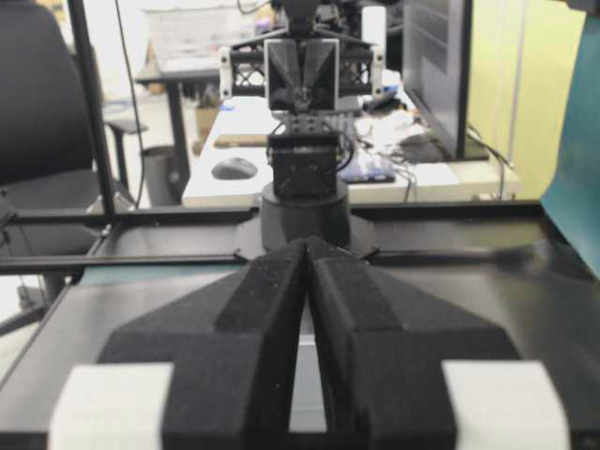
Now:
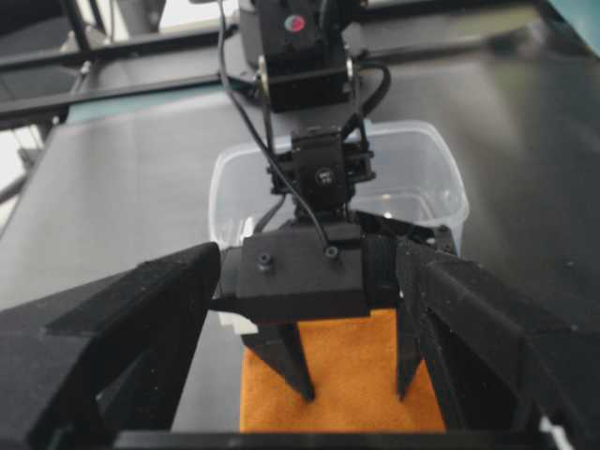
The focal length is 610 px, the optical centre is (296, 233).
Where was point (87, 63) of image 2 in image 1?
[109, 226]
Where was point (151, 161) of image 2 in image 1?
hidden
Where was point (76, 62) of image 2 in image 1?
[98, 223]
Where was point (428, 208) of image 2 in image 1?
hidden
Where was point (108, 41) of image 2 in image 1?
[133, 208]
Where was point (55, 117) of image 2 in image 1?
[69, 276]
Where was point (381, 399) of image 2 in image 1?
out of view
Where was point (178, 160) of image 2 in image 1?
hidden
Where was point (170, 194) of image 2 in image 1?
hidden
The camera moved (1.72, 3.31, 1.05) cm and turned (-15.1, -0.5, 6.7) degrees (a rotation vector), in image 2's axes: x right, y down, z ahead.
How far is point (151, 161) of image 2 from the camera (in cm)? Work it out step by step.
Match in image 1: hidden, so can't triangulate
Depth ~ 74.7 cm
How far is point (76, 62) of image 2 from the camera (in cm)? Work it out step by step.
Match in image 1: (98, 223)
Lens distortion: small
Corrected for the turn = (98, 223) rotated by (15.1, 0.5, -6.7) degrees = (88, 83)
Disparity in y = 83 - 62 = 21 px
Pixels from centre = 83 - 233 = -150 px
Depth = (focal length * move down - pixels from centre * move ahead) / disparity = (610 * 3.31 - (-150) * 1.05) / 21 = (2019.1 - (-157.5)) / 21 = 2176.6 / 21 = 103.6 cm
